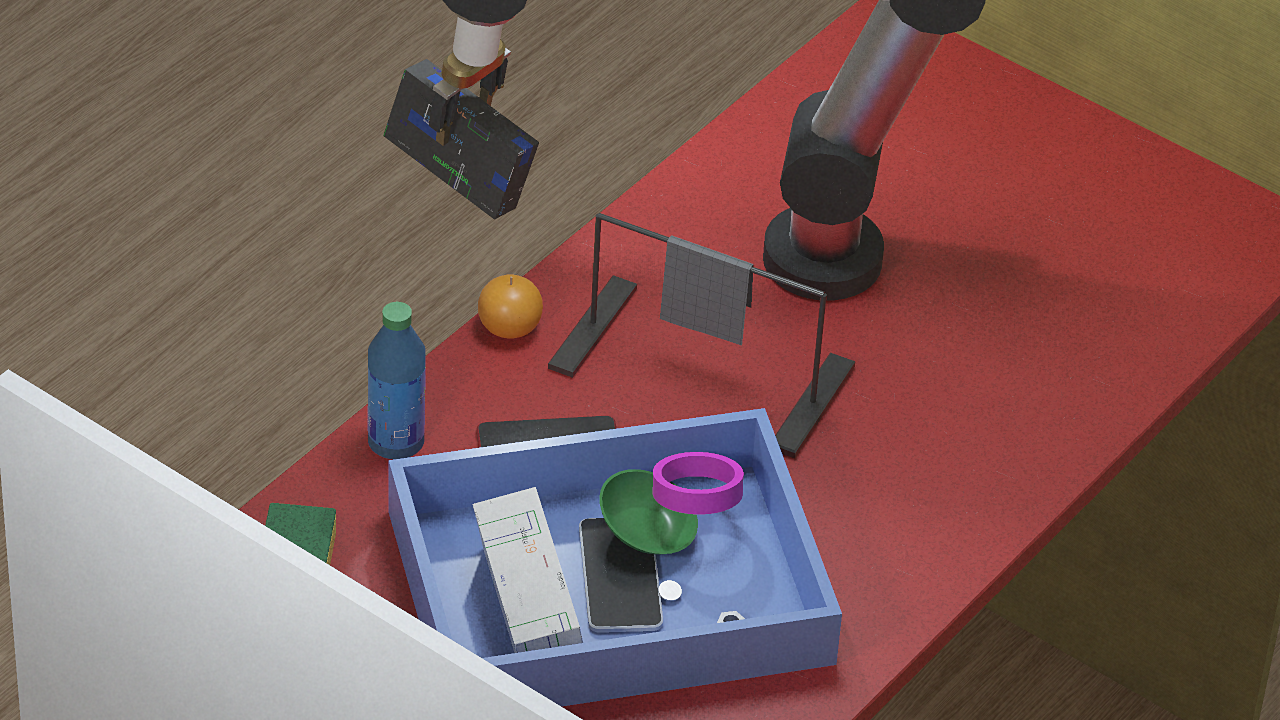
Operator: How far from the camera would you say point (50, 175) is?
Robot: around 6.19 meters
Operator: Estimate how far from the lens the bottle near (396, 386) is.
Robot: around 4.47 meters
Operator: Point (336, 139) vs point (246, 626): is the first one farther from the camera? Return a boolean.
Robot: true
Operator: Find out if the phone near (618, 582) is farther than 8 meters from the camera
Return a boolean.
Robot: false
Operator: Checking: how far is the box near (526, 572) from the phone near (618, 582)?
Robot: around 0.13 meters
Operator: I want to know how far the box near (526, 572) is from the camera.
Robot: around 4.33 meters
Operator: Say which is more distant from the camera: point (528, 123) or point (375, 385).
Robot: point (528, 123)
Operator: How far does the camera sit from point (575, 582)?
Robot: around 4.42 meters
